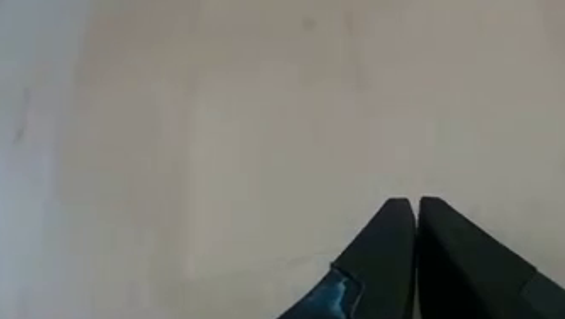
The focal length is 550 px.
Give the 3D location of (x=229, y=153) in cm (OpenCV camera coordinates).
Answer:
(-1.3, -0.2, 13.9)

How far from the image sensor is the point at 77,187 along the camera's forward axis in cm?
15.8

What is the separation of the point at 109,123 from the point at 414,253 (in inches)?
4.31

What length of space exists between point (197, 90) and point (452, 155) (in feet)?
0.244

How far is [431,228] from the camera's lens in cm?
8.7

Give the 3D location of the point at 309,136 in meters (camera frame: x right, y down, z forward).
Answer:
(0.007, -0.006, 0.131)

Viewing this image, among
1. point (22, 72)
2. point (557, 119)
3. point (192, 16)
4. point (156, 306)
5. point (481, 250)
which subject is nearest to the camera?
point (481, 250)

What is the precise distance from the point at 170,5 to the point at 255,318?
105mm

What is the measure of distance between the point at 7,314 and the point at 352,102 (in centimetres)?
10.2

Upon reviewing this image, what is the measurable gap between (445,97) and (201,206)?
63 millimetres

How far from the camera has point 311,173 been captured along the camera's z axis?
0.126m

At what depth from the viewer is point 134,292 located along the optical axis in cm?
13.4

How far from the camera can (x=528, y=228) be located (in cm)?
9.9

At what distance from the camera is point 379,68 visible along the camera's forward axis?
130 mm

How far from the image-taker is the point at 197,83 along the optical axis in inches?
6.13

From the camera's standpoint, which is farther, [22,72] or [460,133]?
[22,72]

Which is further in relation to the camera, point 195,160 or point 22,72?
point 22,72

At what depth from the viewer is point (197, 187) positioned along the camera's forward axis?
139 millimetres

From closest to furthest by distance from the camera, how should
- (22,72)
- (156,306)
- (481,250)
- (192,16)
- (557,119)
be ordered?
1. (481,250)
2. (557,119)
3. (156,306)
4. (192,16)
5. (22,72)

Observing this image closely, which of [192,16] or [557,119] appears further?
[192,16]

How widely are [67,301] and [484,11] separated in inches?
4.84

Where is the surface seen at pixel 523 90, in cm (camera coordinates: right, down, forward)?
(5.1, -1.5, 11.1)

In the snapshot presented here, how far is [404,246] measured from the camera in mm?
81
